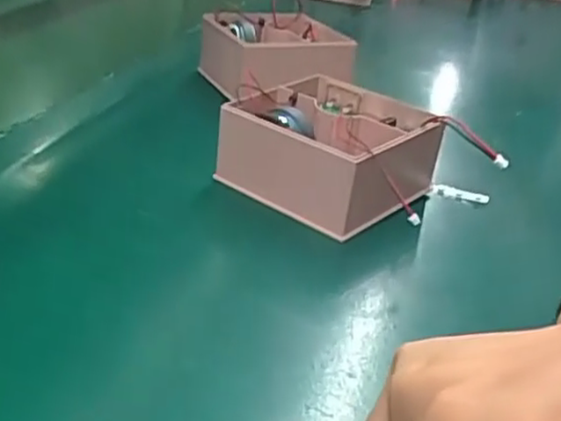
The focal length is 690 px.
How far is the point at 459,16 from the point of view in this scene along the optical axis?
0.982m

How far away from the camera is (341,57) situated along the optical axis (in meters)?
0.570

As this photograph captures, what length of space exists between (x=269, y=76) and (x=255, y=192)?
0.560 feet

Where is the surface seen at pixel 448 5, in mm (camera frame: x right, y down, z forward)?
(228, -280, 1000)

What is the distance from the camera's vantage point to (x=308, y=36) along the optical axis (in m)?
0.584

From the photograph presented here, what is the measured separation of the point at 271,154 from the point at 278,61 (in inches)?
6.72

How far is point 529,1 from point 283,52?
0.674 metres

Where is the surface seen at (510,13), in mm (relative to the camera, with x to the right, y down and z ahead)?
(340, -292, 1091)

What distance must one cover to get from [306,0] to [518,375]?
33.30 inches

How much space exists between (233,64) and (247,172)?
165mm

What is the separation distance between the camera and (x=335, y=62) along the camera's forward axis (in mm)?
570

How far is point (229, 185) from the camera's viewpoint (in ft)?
1.430

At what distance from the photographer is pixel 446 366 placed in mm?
162

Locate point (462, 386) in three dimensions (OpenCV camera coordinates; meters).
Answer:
(0.039, 0.038, 0.150)

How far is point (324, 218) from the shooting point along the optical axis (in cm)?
39.4

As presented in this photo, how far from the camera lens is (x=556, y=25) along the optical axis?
1.068 meters

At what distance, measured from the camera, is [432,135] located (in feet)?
1.389

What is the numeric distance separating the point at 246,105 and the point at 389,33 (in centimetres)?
53.7
